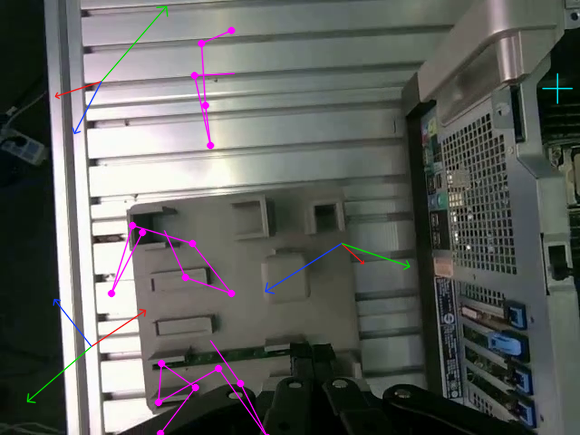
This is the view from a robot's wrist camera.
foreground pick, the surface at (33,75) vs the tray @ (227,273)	the tray @ (227,273)
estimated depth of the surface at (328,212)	35 cm
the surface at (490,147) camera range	24 cm
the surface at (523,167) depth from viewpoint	21 cm
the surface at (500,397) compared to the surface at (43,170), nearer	the surface at (500,397)
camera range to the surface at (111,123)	37 cm
